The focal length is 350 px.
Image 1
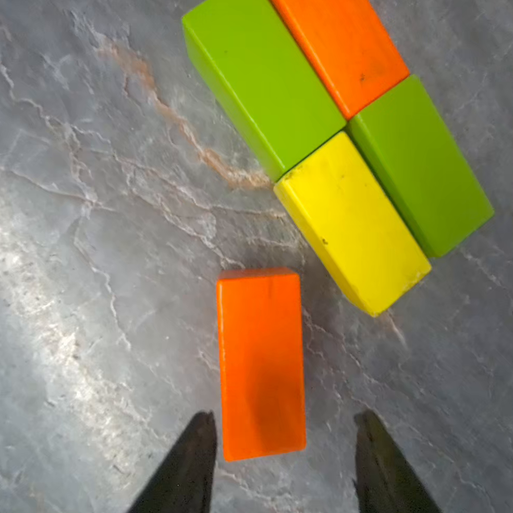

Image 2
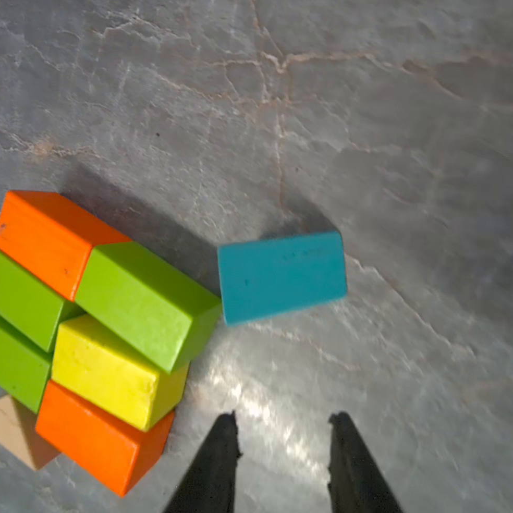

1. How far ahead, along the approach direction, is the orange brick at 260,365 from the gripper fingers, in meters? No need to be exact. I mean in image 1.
0.03 m.
